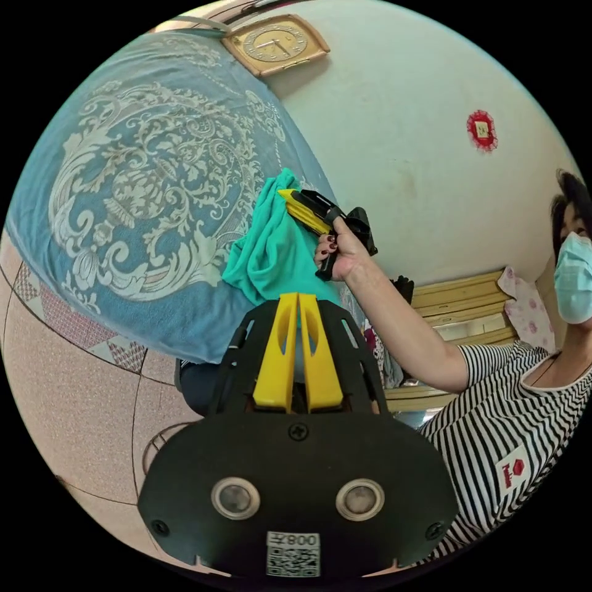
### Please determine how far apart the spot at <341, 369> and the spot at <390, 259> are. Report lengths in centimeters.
154.9 cm.

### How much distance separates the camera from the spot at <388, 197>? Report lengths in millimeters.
873 mm.

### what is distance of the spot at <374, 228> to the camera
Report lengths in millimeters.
1122 mm.

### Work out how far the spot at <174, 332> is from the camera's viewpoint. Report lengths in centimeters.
15.0 cm.

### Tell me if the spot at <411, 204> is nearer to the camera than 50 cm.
No.

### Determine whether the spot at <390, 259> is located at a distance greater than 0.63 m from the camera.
Yes.

